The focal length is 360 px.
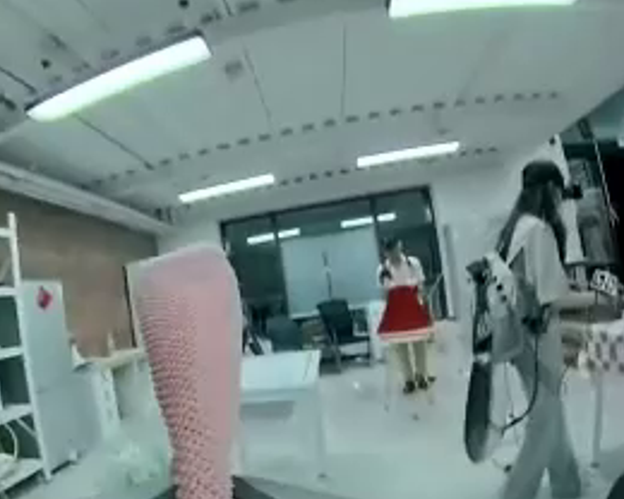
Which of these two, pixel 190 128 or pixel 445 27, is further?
pixel 190 128

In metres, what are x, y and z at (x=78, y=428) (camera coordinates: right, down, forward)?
(-1.871, 1.471, 2.330)

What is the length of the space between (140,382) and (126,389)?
191 mm

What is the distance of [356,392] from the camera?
11.987ft

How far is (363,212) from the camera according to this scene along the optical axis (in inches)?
213.93

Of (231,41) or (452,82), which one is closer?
(231,41)

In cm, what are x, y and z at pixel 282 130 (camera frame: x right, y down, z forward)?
(-29.2, -128.3, 388.5)

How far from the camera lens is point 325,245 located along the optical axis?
542.1 cm

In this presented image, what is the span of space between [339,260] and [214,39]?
378.4 centimetres

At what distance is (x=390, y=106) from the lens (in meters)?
3.761

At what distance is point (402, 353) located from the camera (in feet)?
12.003

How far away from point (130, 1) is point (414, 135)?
126.32 inches

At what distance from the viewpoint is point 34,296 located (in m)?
2.152

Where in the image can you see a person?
(536,349)

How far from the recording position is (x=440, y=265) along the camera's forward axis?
5.358m

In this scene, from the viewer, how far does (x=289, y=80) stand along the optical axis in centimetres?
294.4

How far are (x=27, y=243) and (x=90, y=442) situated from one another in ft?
6.645

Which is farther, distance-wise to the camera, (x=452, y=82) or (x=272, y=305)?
(x=272, y=305)
